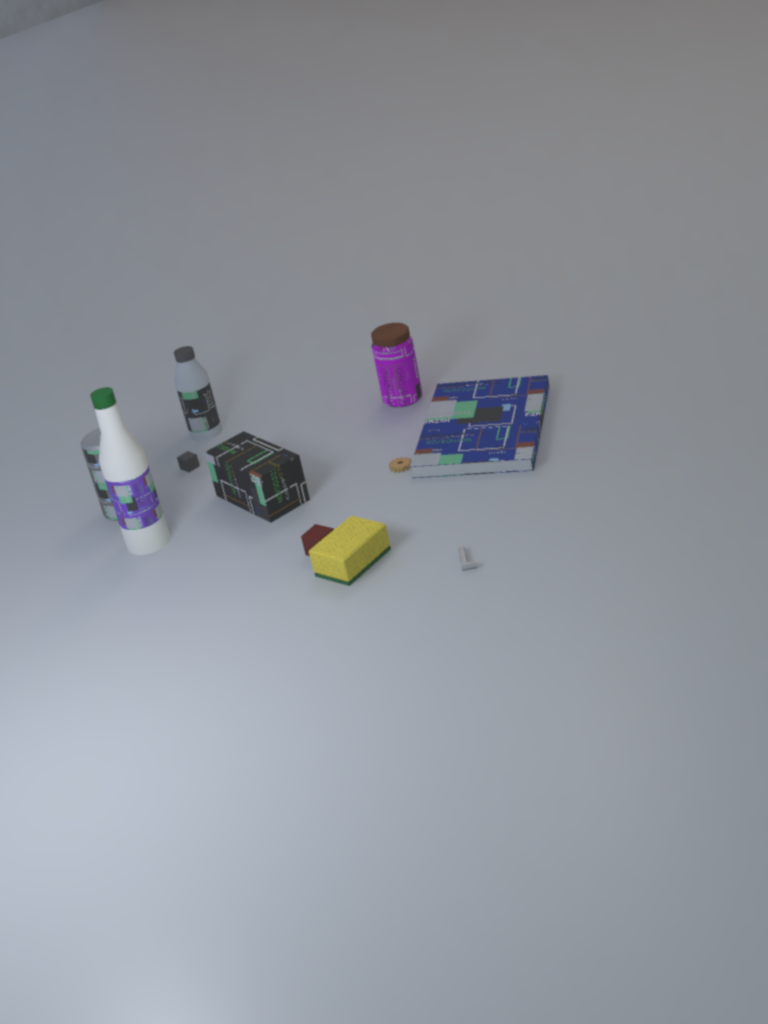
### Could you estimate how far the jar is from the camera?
Roughly 2.10 m from the viewpoint.

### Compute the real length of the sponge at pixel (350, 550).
About 0.11 m.

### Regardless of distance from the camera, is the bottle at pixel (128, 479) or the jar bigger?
In real life, the bottle.

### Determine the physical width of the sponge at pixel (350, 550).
The sponge at pixel (350, 550): about 0.07 m.

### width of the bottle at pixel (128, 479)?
Approximately 0.06 m.

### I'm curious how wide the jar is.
Looks like 0.06 m.

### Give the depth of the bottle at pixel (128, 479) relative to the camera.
Looks like 1.84 m.

